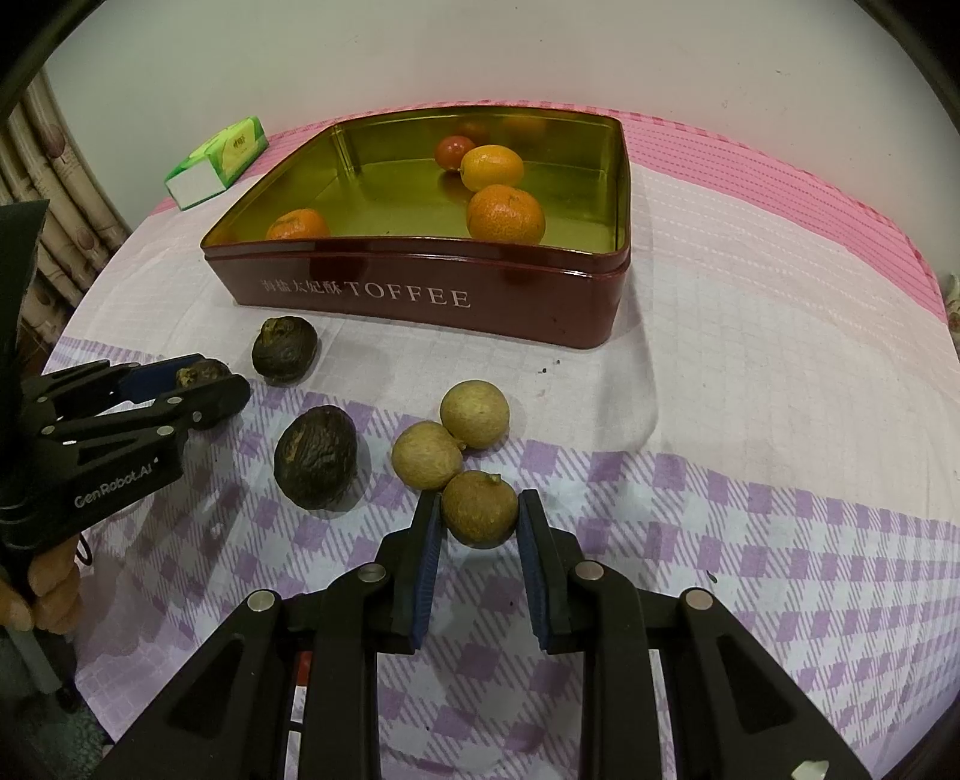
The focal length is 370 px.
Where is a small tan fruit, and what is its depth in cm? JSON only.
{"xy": [478, 507], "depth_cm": 10.8}
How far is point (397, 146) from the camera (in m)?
0.246
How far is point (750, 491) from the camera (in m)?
0.117
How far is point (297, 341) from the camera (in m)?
0.154
